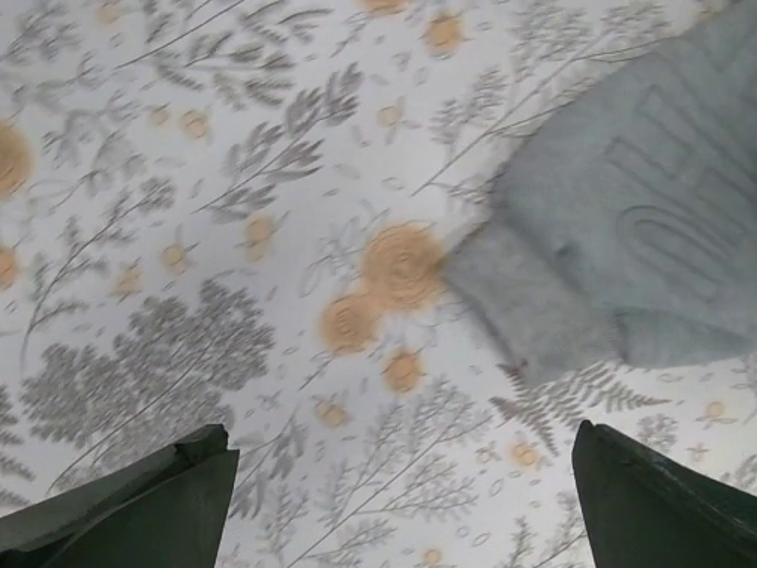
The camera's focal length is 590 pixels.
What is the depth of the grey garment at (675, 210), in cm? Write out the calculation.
Real size: about 16.1 cm
Edges: (656, 52), (694, 362)
Size in pixels = sqrt((694 - 656)^2 + (362 - 52)^2) = 312 px
Distance from the camera = focal length * real size / size in pixels = 590 * 16.1 / 312 = 30.4 cm
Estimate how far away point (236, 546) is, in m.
0.330
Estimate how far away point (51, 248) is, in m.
0.306
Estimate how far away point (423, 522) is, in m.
0.329
